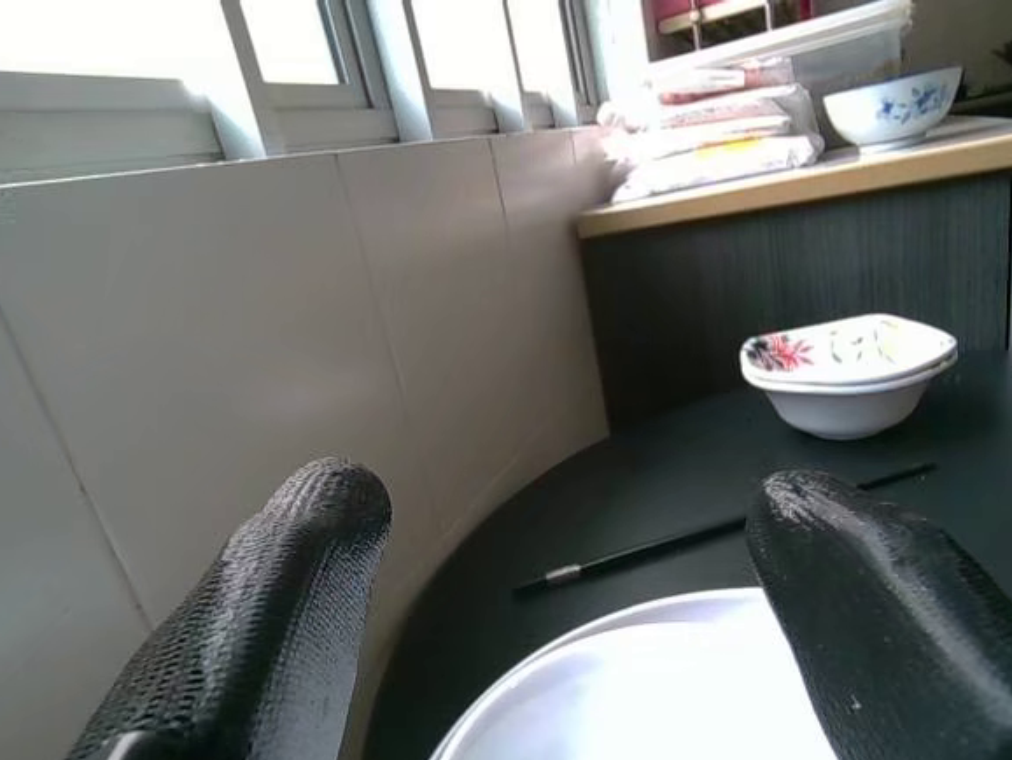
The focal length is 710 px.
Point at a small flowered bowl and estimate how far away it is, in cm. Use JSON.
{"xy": [888, 114], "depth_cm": 64.7}
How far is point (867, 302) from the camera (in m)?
0.658
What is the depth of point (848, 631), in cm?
7.5
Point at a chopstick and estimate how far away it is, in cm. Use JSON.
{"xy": [638, 552], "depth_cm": 41.0}
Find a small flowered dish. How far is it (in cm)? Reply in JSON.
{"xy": [867, 349], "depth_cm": 55.1}
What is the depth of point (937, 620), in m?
0.063
